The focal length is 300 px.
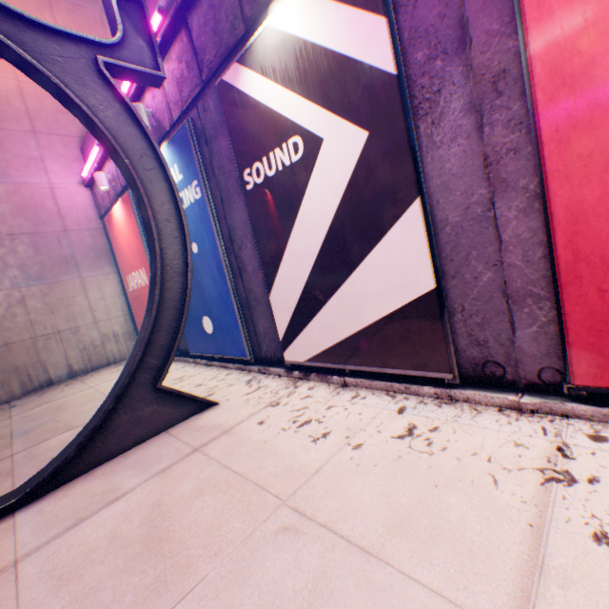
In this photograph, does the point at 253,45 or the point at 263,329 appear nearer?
the point at 253,45

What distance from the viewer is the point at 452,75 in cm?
259

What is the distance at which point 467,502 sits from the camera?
6.40ft

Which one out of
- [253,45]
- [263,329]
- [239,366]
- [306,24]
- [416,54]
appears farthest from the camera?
[239,366]

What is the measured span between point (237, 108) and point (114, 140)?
5.47 ft

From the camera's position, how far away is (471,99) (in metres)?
2.54

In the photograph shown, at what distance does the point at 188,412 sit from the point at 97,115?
4.06m

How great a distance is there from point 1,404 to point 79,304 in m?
3.23

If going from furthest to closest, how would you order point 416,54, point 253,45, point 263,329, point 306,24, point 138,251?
1. point 138,251
2. point 263,329
3. point 253,45
4. point 306,24
5. point 416,54

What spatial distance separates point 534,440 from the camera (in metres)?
2.35

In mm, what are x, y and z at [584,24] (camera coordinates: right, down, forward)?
(1776, -1776, 1930)

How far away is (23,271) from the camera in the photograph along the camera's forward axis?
8.84 metres

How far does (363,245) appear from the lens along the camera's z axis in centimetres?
343

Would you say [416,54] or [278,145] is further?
[278,145]

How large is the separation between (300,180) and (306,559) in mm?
3682

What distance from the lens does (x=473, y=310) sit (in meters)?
2.94

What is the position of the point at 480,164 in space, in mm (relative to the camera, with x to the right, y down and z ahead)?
(1508, -1205, 2615)

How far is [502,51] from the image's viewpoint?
234 centimetres

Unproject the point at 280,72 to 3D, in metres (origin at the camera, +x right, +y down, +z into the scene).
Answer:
(-0.29, -2.76, 3.63)

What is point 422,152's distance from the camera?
290 cm

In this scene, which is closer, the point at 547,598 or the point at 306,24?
the point at 547,598

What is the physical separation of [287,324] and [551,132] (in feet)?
11.7

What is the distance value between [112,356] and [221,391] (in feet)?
23.6
